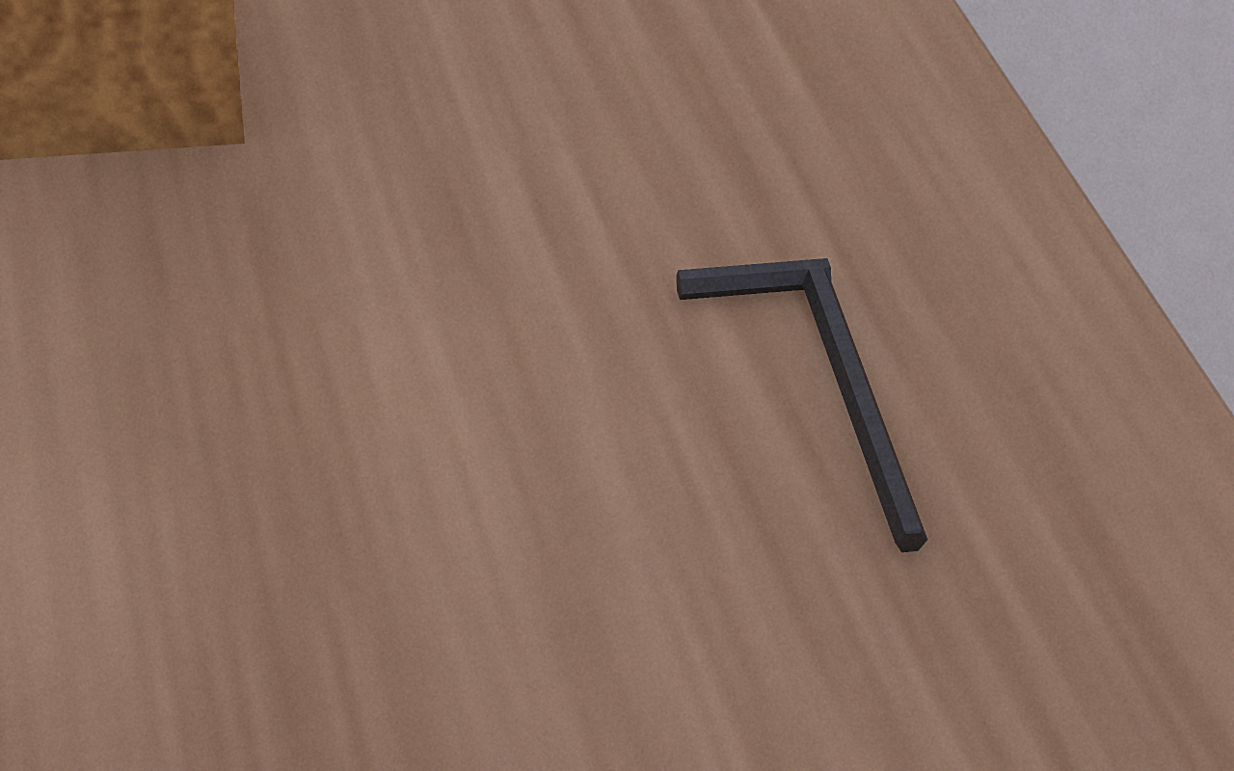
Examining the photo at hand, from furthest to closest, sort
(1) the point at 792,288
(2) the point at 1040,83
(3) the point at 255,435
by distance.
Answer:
(2) the point at 1040,83 → (1) the point at 792,288 → (3) the point at 255,435

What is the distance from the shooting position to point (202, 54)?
16.32 inches

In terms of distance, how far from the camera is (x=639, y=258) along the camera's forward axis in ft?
1.330

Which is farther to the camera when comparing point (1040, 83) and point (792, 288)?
point (1040, 83)

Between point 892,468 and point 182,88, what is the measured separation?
139 mm

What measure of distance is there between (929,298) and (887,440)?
0.041 meters

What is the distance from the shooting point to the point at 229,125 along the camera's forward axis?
424 millimetres

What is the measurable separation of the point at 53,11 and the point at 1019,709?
0.627ft

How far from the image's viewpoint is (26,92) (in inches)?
16.30

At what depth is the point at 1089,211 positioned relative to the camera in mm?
419

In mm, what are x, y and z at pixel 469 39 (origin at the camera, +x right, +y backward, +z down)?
(-27, -454, -62)

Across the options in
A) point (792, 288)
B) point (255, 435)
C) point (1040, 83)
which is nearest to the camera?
point (255, 435)

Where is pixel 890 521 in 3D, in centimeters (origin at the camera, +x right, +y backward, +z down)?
(3.9, -35.6, 1.9)

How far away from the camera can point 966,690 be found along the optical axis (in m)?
0.335

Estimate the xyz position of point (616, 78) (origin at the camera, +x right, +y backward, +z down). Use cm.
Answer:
(0.0, -44.6, -5.4)

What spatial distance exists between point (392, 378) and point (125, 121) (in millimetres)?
76

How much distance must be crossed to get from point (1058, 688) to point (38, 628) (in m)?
0.137

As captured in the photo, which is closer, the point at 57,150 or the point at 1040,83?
the point at 57,150

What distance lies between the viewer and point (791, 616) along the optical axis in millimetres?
345

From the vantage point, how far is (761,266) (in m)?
0.398

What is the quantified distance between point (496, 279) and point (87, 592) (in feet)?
0.293

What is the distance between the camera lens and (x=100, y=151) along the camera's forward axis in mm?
424
